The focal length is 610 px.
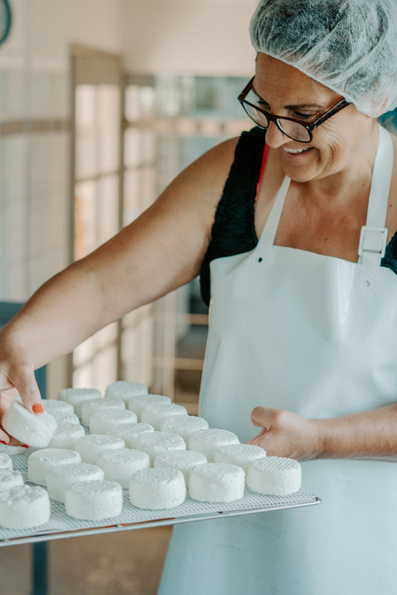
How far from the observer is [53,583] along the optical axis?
2926 mm

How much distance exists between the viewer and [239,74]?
15.9 ft

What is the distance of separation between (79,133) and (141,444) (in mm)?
3437

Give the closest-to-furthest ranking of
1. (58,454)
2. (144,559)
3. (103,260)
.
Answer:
(58,454)
(103,260)
(144,559)

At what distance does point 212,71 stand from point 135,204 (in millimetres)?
1250

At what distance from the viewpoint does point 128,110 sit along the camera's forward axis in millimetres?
5066

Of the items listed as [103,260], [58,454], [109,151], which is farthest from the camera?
[109,151]

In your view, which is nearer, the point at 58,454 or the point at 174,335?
the point at 58,454

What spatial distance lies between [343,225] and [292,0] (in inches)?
17.1

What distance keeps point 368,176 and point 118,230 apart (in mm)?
4031

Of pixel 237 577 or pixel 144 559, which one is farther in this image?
pixel 144 559

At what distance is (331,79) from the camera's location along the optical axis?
3.56 ft

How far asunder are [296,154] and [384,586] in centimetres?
83

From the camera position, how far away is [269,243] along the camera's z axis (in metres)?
1.28

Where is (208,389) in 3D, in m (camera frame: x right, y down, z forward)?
(0.02, 0.20, 1.32)

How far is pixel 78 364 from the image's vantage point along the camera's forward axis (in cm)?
435

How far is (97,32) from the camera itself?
171 inches

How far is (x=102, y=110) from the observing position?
4684 mm

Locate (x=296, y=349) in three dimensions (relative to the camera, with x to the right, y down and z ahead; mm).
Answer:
(197, 105, 1238)

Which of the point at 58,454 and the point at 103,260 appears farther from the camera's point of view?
the point at 103,260

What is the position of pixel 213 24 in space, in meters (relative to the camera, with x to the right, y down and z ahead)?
(0.11, -2.12, 4.77)

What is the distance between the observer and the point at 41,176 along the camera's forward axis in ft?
11.9

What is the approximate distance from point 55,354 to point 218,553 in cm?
52
